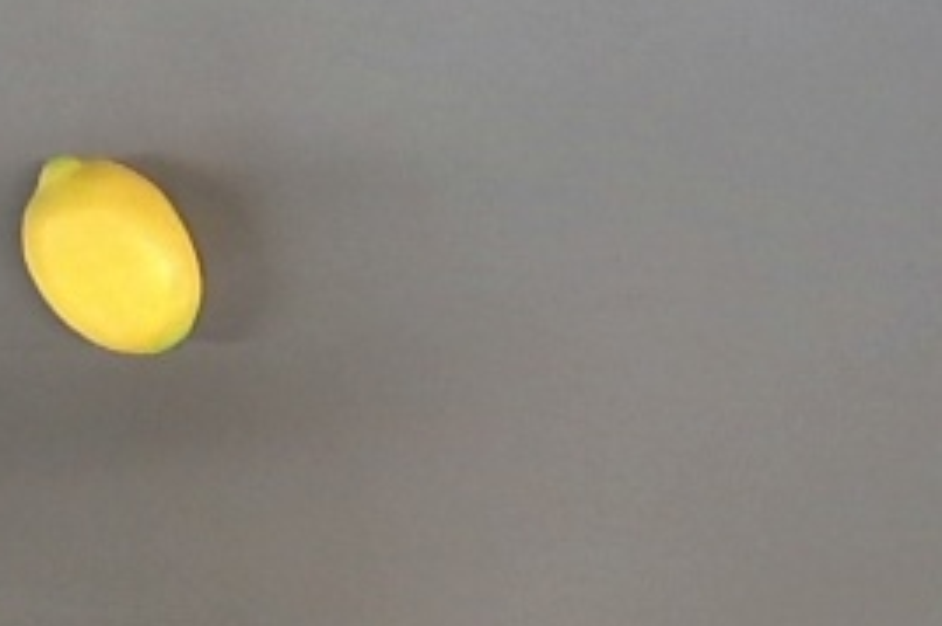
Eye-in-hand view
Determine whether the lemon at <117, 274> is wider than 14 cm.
no

